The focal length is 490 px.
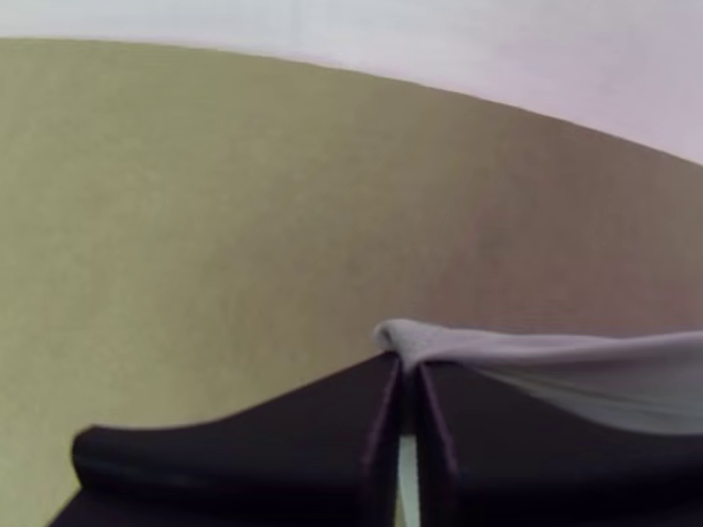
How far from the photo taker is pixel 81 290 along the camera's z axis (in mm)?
138

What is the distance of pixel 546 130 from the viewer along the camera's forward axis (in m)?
0.18

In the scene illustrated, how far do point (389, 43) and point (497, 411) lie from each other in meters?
0.17

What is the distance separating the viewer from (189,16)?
0.606 ft

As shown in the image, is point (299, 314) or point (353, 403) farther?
point (299, 314)

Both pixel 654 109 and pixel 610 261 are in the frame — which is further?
pixel 654 109

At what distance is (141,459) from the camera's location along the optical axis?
0.04m

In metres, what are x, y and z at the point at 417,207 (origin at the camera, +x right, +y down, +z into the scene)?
(0.022, -0.019, 0.158)

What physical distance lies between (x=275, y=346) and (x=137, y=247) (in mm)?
55

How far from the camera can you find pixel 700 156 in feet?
0.63

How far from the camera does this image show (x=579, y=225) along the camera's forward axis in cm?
16.1

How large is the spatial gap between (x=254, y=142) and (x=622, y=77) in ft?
0.53

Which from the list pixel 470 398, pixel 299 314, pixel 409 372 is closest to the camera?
pixel 470 398

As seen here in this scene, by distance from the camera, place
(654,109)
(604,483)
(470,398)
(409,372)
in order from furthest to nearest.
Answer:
(654,109) > (409,372) > (470,398) > (604,483)

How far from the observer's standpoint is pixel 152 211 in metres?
0.15

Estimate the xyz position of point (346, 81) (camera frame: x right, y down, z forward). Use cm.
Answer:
(-0.3, -7.0, 17.7)

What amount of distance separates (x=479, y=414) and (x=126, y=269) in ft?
0.40

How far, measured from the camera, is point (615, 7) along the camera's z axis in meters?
0.15

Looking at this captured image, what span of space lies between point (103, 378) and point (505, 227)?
0.454 ft

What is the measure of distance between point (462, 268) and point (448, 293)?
1.0cm

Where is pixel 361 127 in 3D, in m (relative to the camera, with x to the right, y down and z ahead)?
(0.003, -0.049, 0.169)

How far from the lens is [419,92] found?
17.8cm
